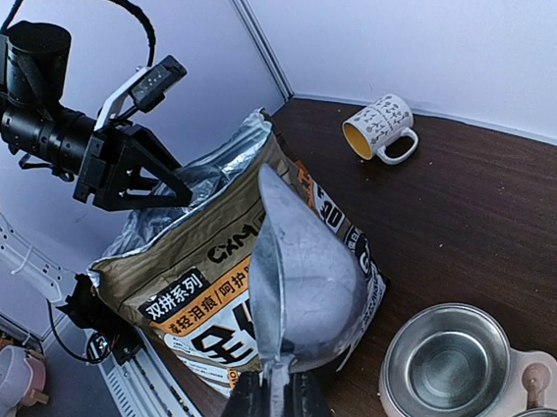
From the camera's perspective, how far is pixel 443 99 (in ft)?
2.025

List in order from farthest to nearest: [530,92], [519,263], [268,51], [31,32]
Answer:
[268,51]
[530,92]
[519,263]
[31,32]

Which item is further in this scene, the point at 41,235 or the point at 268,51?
the point at 268,51

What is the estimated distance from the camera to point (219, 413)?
0.413 m

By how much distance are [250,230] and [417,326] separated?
23.6 centimetres

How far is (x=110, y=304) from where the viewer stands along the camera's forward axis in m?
0.222

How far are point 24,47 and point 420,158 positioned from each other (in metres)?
0.610

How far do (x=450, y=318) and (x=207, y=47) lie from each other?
80.5 centimetres

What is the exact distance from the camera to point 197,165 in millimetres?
310

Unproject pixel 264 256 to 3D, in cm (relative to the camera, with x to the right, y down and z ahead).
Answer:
(-0.6, 1.9, 13.4)

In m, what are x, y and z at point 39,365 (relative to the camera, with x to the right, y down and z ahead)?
(-0.552, 0.367, 0.576)

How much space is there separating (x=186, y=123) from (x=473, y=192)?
674 millimetres

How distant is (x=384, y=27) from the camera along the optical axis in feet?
1.943

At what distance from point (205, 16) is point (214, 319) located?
789mm

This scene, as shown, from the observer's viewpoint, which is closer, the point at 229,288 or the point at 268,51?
the point at 229,288

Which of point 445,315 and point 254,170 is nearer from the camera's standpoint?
point 254,170

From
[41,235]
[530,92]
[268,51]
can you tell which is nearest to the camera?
[530,92]

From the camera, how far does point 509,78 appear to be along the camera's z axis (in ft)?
1.542

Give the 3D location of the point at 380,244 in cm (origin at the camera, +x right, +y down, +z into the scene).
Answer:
(15.8, 5.6, 50.0)

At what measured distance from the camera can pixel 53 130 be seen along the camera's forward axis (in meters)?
0.249

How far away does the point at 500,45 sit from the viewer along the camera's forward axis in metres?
0.440

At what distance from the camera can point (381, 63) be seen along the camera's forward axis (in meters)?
0.666

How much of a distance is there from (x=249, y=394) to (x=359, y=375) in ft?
1.191
